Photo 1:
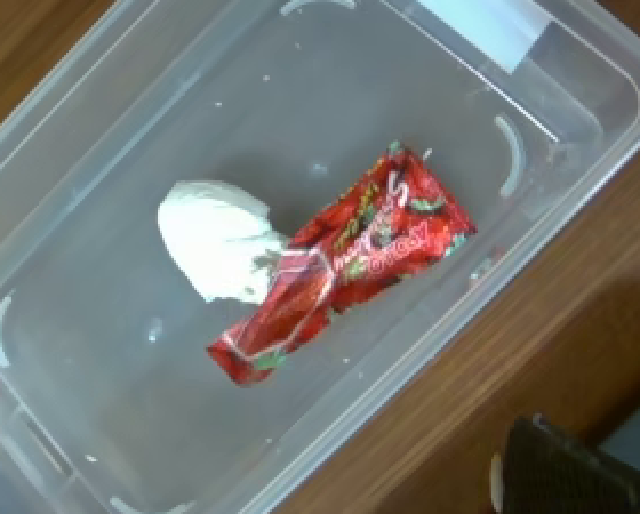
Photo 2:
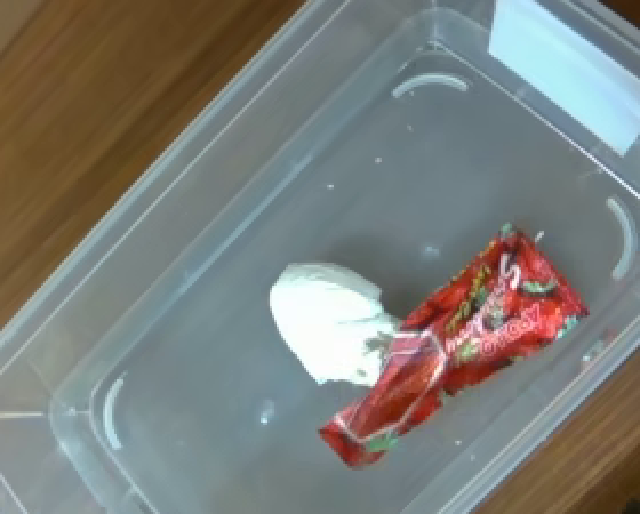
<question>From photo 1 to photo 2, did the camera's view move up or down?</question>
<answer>up</answer>
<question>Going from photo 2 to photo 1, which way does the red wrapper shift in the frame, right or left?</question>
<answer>left</answer>
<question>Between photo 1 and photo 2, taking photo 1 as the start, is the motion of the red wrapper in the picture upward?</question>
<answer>no</answer>
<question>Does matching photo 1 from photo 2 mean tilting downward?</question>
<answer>yes</answer>
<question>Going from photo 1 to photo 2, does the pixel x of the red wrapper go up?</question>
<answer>yes</answer>
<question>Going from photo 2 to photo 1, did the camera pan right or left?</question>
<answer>right</answer>
